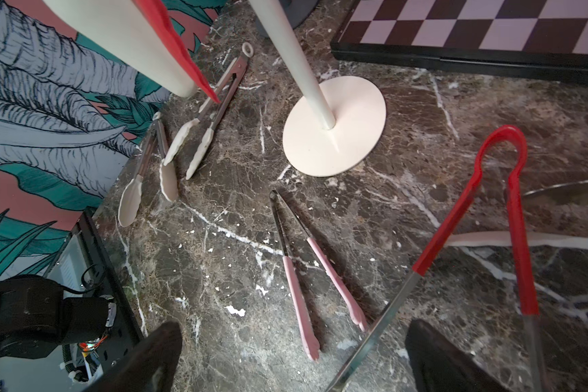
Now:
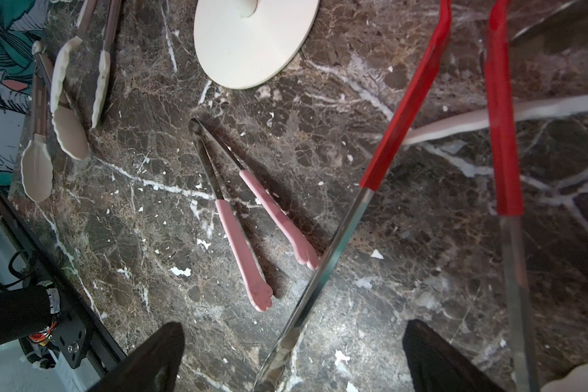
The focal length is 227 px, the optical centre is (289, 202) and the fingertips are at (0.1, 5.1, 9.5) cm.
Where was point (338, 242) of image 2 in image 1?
[388, 313]
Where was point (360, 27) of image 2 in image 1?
[412, 153]
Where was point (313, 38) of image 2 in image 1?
[375, 153]
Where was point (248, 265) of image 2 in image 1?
[304, 316]
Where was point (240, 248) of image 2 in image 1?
[299, 300]
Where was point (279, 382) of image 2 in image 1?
out of view
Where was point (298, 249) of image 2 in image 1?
[353, 311]
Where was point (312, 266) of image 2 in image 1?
[364, 329]
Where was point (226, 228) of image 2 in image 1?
[289, 281]
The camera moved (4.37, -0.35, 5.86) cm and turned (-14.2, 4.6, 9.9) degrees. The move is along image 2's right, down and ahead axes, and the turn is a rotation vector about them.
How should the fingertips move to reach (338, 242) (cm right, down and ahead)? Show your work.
Same point in image 1: (388, 313)
Lens distortion: small
Without the rotation = (388, 313) rotated by (14.2, -4.6, -9.9) degrees = (372, 233)
Parallax in x = 372 − 338 = 34 px
Pixels from centre = 372 − 289 = 83 px
Depth = (focal length × move right − pixels from centre × move ahead) / parallax = (227 × 4.37 − 83 × 5.86) / 34 = (991.99 − 486.38) / 34 = 505.61 / 34 = 14.9 cm
Right of the camera = (x − centre x) × depth / focal length = (338 − 289) × 14.9 / 227 = 3.2 cm
Down from the camera = (y − centre y) × depth / focal length = (242 − 202) × 14.9 / 227 = 2.6 cm
From the fingertips = (right, down, depth) − fingertips = (3.2, 2.6, 14.9) − (0.1, 5.1, 9.5) = (3.1, -2.5, 5.4) cm
Between the fingers? no
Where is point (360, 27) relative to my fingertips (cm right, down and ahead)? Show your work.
Same point in image 1: (412, 153)
Lens distortion: small, but non-square pixels can throw off triangulation
Depth ≈ 17.5 cm
Right of the camera ≈ 5.5 cm
Down from the camera ≈ -12.6 cm
From the fingertips = (right, down, depth) − fingertips = (5.5, -12.6, 17.5) − (0.1, 5.1, 9.5) = (5.4, -17.7, 8.0) cm
Between the fingers? no
